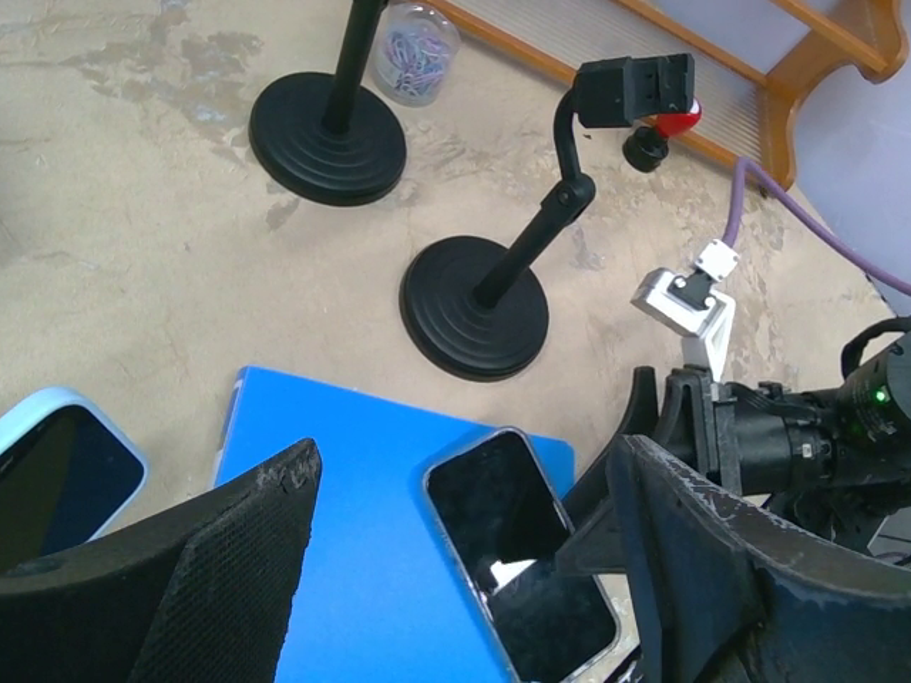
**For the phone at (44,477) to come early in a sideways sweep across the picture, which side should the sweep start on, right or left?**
left

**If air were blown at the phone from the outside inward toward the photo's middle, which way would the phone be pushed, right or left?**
right

